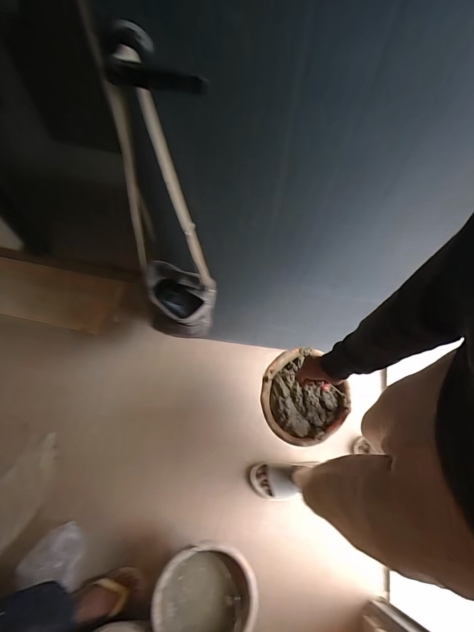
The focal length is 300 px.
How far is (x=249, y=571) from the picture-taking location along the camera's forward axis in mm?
831

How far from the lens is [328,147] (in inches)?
22.75

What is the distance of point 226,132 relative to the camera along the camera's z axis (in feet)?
1.752

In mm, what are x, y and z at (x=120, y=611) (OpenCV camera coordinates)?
(-325, 821, 835)

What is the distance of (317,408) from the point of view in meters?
0.825

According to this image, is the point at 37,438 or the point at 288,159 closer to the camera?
the point at 288,159

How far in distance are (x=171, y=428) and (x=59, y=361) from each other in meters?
0.512

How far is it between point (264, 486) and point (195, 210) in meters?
0.905

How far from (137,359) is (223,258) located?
0.586m

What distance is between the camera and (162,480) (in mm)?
1077

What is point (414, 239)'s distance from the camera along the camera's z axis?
785mm

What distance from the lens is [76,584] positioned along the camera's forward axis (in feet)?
2.749

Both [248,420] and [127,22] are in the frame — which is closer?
[127,22]

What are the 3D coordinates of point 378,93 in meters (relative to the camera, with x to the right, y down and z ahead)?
(0.222, -0.348, 0.470)

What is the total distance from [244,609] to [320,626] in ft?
0.939

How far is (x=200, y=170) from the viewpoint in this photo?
0.649 metres

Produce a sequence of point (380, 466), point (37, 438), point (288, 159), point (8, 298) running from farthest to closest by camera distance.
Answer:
point (8, 298), point (37, 438), point (288, 159), point (380, 466)

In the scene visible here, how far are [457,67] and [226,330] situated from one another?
0.880 metres

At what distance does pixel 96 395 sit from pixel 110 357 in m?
0.151

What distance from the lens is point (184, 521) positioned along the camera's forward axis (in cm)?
101.0

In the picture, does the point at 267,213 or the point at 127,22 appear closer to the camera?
the point at 127,22

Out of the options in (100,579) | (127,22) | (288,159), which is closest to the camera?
(127,22)

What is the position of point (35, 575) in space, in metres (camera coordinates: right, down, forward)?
(-0.557, 0.716, 0.829)
